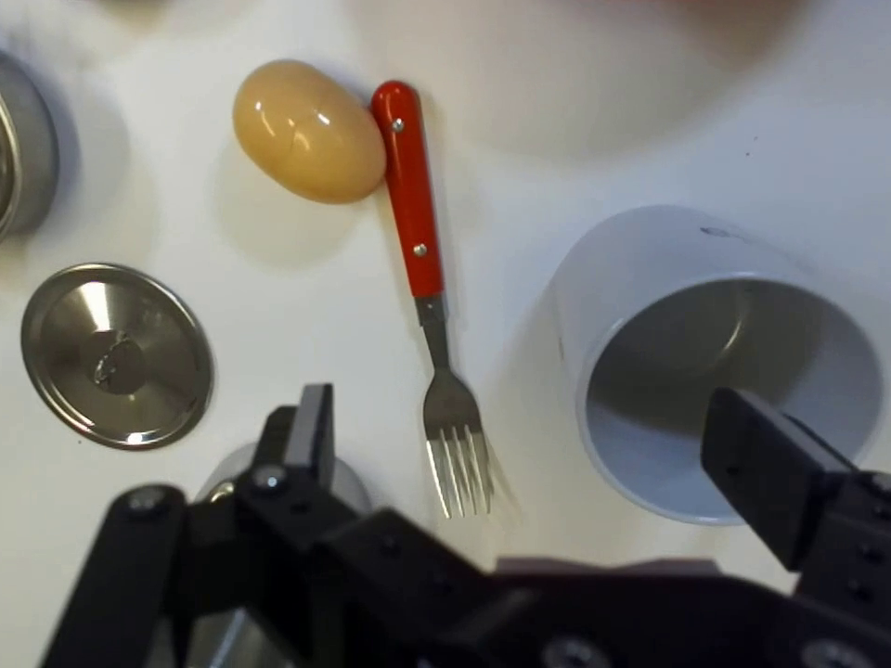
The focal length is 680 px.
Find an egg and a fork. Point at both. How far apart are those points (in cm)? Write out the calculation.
Egg: pixel (307, 133), depth ≈ 24.7 cm
Fork: pixel (456, 442), depth ≈ 32.2 cm
Offset across the image ≈ 13.8 cm
Depth offset = 32.2 - 24.7 = 7.5 cm
Straight-line distance = sqrt(offset across the image^2 + depth offset^2) = sqrt(13.8^2 + 7.5^2) = 15.7 cm
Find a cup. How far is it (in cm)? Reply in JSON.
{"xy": [695, 314], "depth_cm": 27.6}
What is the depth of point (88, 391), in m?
0.344
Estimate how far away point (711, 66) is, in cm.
25.1
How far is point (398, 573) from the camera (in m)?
0.088
